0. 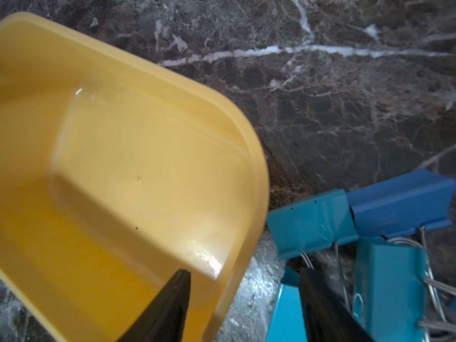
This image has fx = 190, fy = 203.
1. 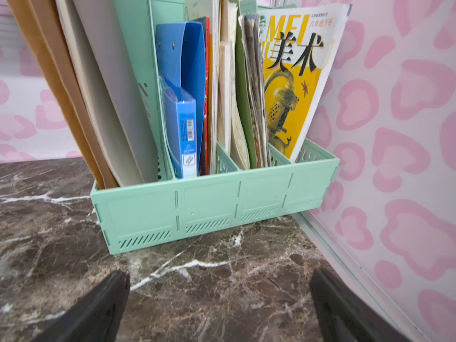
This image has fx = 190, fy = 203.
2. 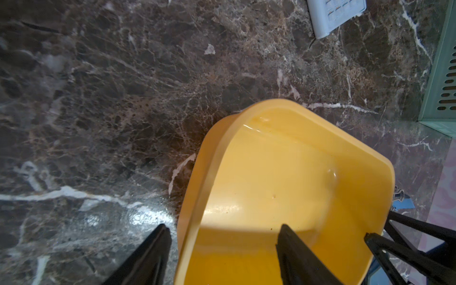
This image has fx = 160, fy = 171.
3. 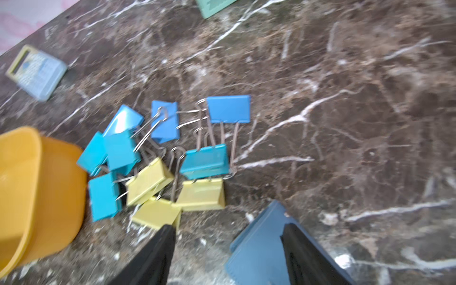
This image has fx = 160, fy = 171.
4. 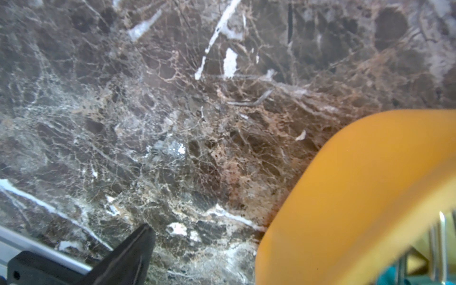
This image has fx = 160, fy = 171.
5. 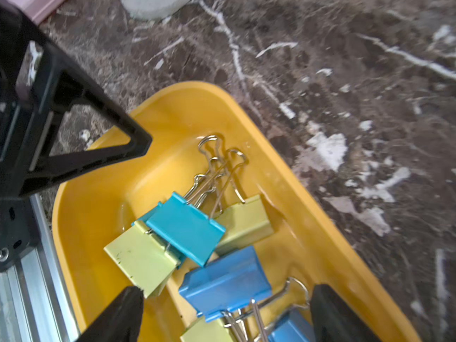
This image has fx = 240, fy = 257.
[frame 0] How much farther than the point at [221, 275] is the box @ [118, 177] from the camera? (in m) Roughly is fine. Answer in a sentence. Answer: It's 0.04m deeper.
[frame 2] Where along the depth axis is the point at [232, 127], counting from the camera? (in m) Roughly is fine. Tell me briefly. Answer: Roughly 0.09m from the viewpoint.
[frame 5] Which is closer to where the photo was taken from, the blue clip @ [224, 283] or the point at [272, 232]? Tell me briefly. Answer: Should be the blue clip @ [224, 283].
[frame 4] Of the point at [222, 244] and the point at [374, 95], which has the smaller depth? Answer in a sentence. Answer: It looks like the point at [374, 95] is nearer.
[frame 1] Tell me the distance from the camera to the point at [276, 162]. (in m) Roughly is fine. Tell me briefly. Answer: Roughly 0.31m.
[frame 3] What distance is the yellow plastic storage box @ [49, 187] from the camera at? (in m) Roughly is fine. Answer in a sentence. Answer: It's about 0.19m away.
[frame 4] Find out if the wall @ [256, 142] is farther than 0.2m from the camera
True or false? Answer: false
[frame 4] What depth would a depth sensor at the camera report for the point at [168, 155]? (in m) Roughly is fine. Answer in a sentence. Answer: I'd say 0.11m.
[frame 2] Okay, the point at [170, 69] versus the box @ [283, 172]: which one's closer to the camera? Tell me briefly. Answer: Going with the point at [170, 69].
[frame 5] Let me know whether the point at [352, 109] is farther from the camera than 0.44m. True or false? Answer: false
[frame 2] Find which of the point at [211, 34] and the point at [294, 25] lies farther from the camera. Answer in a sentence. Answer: The farther one is the point at [294, 25].
